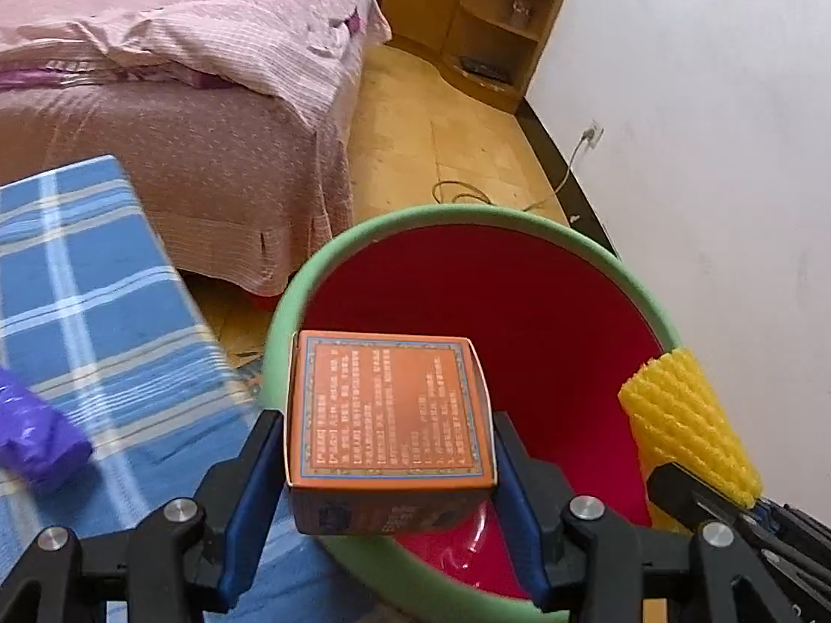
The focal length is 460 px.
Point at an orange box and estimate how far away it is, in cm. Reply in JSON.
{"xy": [390, 416], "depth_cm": 10.6}
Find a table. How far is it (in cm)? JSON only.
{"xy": [22, 273], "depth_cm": 20.1}
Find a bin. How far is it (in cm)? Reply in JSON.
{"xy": [321, 273], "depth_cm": 22.0}
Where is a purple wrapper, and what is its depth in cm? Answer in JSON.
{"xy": [22, 429], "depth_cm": 12.5}
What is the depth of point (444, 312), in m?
0.319
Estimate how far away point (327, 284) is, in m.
0.230
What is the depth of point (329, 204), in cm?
73.3
